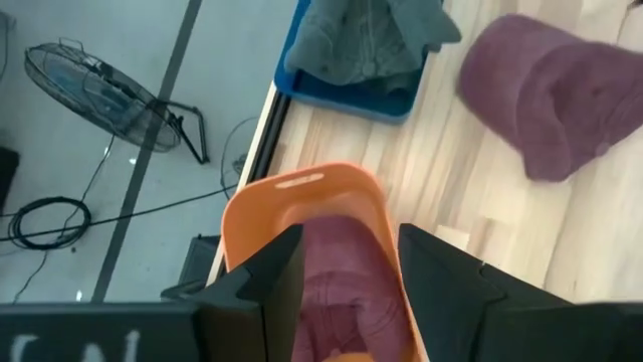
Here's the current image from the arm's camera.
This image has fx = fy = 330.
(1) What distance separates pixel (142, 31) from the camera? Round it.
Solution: 166 cm from the camera.
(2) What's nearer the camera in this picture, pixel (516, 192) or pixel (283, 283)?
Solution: Pixel (283, 283), it seems.
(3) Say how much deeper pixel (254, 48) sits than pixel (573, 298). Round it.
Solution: 111 cm, approximately.
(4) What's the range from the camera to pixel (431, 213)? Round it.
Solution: Depth: 43 cm.
